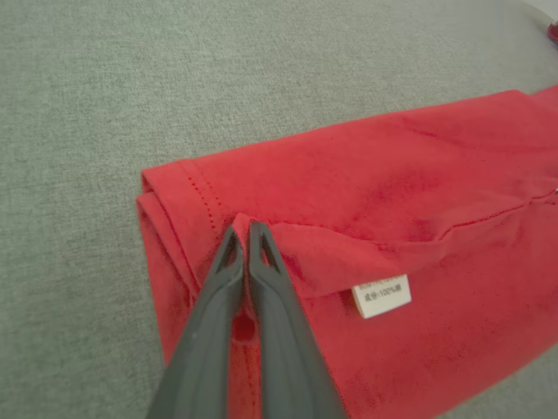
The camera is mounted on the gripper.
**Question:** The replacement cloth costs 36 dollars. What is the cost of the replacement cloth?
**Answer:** 36 dollars

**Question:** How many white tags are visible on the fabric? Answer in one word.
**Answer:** One

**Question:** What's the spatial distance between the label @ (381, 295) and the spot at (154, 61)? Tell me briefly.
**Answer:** Roughly 144 mm in a straight line.

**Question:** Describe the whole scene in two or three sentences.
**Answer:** A folded piece of red fabric lies on a plain grey-green surface, with a small white tag sticking out of its folds. Dark gripper fingers reach in from the bottom and meet at a corner of the fabric. A small bit of another red object shows at the top right edge.

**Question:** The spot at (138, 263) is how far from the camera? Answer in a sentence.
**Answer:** I'd estimate 93 mm.

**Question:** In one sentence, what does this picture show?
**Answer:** It shows a gripper pinching the edge of a folded red cloth that is lying on a grey-green surface.

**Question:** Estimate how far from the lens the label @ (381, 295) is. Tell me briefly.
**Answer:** Maybe 113 mm.

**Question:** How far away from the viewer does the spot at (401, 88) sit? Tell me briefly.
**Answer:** 179 mm, roughly.

